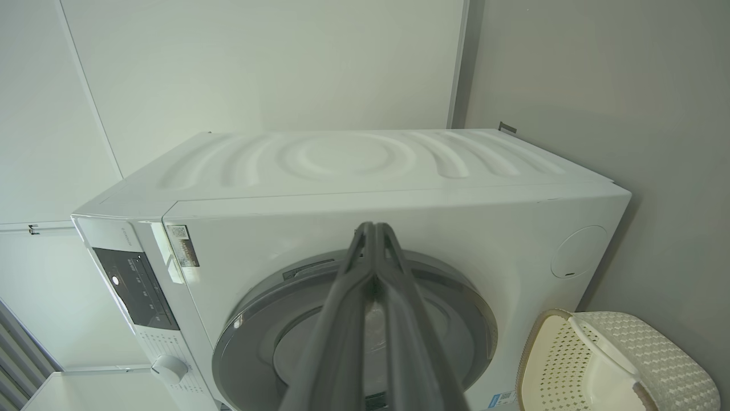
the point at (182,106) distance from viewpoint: 78 cm
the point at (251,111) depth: 81 cm
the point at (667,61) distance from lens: 33 cm
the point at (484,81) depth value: 69 cm
